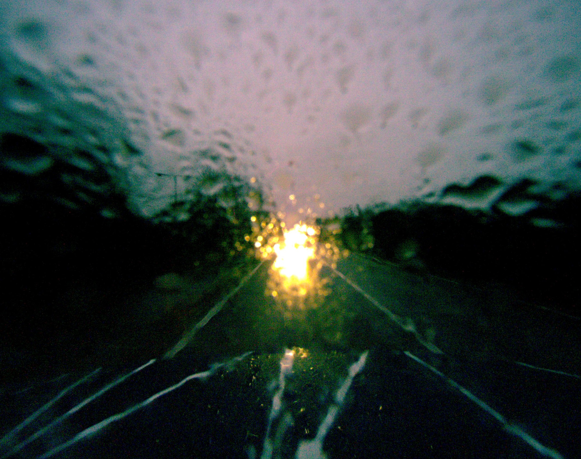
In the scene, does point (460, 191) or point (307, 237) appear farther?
point (307, 237)

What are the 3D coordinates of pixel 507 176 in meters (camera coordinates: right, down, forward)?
(19.31, -4.68, 20.48)

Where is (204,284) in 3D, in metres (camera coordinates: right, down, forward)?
(-3.32, 2.14, 8.74)

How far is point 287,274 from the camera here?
9303mm

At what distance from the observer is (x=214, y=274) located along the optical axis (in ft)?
36.0

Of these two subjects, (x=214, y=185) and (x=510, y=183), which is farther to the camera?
(x=214, y=185)

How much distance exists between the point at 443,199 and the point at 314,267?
30.2 m

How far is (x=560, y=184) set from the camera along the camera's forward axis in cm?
1886

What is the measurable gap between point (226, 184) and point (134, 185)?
147 feet

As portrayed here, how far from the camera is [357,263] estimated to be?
12.7 metres

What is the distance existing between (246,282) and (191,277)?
353cm

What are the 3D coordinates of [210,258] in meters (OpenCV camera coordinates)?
(-5.88, 2.17, 16.72)

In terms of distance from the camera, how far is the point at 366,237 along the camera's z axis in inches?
1151

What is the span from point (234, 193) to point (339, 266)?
6264 cm

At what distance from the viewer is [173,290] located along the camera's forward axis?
7.96 m

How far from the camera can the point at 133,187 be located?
53.1ft

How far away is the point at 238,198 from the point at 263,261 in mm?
58021

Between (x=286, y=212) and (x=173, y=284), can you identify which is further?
(x=173, y=284)

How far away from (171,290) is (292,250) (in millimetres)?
21822

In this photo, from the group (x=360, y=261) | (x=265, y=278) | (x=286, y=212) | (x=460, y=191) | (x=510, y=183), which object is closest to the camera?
(x=286, y=212)

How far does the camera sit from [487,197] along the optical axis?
918 inches

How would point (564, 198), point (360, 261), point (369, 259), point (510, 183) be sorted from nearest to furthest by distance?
1. point (360, 261)
2. point (369, 259)
3. point (564, 198)
4. point (510, 183)

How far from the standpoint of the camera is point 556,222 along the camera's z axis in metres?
15.1
